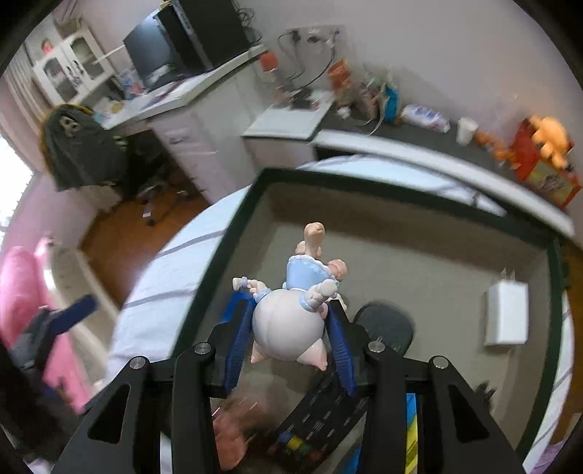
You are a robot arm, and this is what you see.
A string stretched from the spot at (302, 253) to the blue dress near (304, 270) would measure 1.5 cm.
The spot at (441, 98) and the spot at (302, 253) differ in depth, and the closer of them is the spot at (302, 253).
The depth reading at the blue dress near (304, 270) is 12.8 cm.
